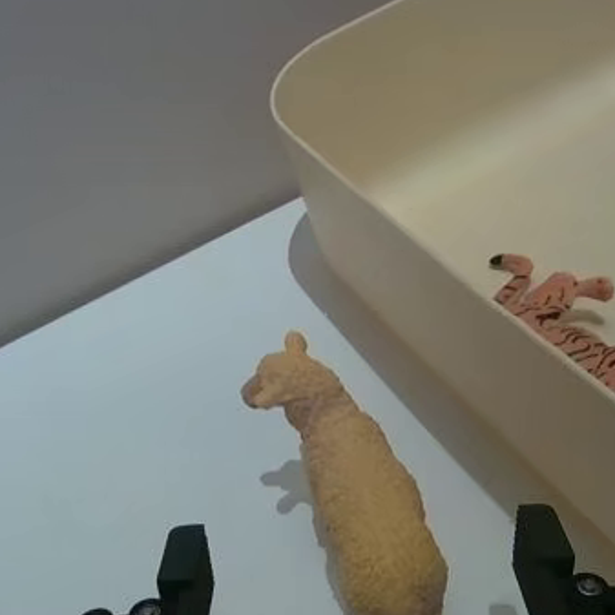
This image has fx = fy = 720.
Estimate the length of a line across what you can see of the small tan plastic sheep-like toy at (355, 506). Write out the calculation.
Actual size ≈ 2.5 cm
Opposite edges: (322, 523), (412, 479)
Size in the image = √((412 - 322)² + (523 - 479)²) = 100 px
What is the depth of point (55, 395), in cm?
28.8
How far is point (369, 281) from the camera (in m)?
0.26
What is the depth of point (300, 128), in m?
0.28
